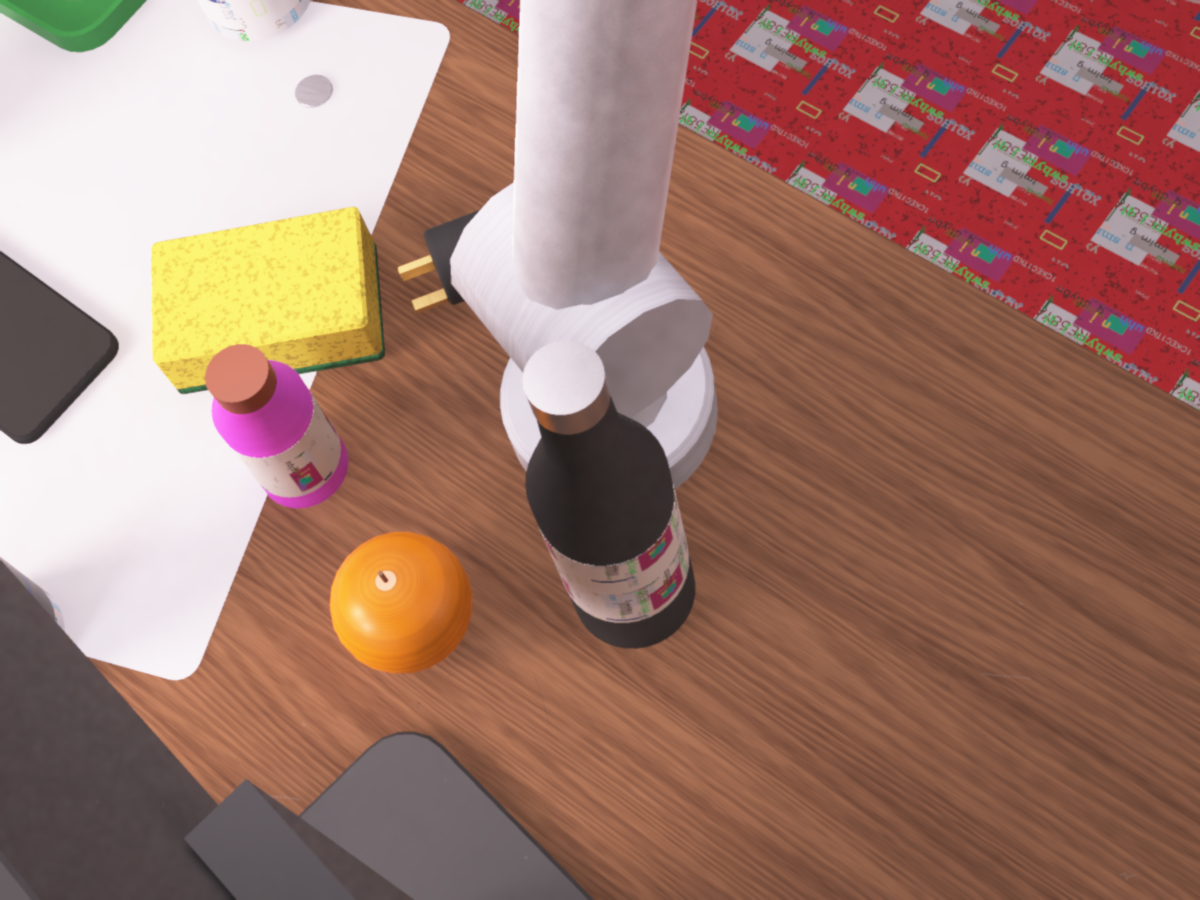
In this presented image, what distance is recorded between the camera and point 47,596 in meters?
0.834

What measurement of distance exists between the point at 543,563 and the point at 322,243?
20.6 centimetres

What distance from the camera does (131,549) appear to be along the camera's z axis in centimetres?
85.8

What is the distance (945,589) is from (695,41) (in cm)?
135.5

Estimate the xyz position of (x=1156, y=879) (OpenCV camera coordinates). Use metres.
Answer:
(0.242, 0.187, 0.728)

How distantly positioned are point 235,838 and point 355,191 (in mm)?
503

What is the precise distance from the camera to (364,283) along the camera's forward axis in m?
0.861

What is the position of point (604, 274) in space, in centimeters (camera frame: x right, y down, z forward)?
(0.2, -7.1, 67.9)

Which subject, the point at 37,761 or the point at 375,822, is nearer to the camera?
the point at 37,761

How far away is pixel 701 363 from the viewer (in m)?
0.820

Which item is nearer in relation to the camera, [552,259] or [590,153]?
[590,153]

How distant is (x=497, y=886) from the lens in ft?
2.474

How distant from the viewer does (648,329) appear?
27.71 inches

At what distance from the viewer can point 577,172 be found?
0.627 meters

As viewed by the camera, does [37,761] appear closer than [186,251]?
Yes

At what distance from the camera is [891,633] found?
789 mm

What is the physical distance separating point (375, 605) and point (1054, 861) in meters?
0.323

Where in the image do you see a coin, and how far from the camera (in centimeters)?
(313, 91), 96.0 centimeters
